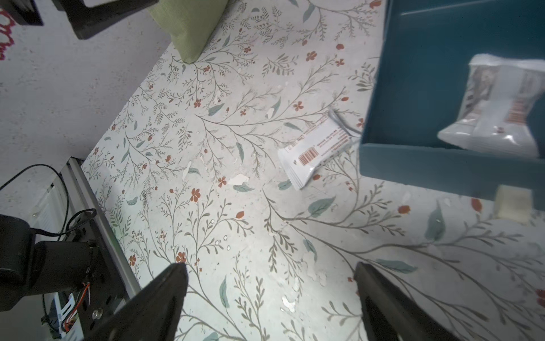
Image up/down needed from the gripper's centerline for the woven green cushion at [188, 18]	Up
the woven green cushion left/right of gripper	Left
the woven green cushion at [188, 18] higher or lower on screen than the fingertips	Higher
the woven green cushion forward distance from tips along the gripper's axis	14 inches
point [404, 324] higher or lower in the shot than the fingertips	Lower
